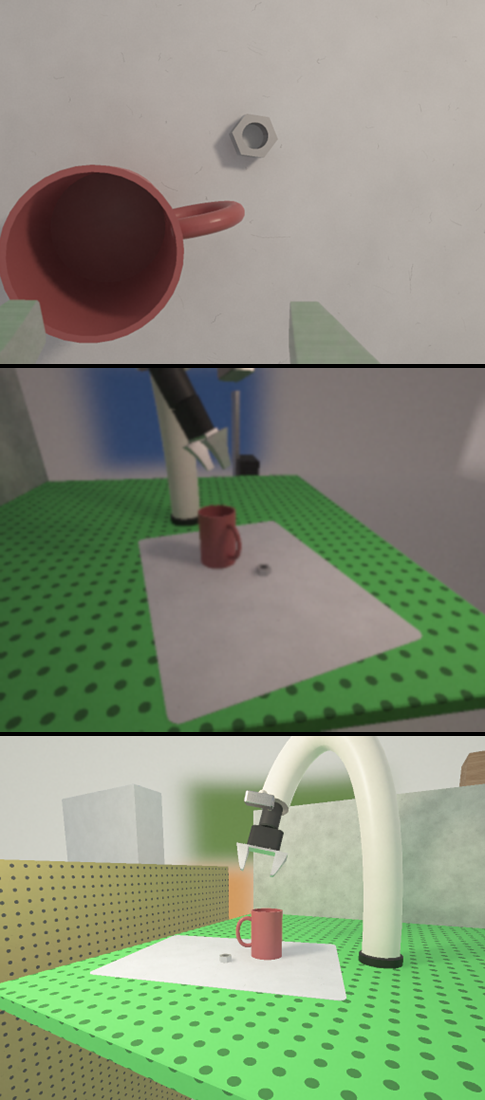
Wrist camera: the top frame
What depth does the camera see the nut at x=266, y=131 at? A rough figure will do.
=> About 33 cm
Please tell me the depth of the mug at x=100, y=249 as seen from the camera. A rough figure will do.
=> About 32 cm
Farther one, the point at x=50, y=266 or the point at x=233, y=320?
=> The point at x=233, y=320
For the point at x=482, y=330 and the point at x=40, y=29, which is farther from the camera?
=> The point at x=482, y=330
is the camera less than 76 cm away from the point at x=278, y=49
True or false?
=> True
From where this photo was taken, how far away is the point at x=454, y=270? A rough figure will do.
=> About 37 cm
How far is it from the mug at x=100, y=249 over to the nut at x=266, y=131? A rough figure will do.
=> About 13 cm
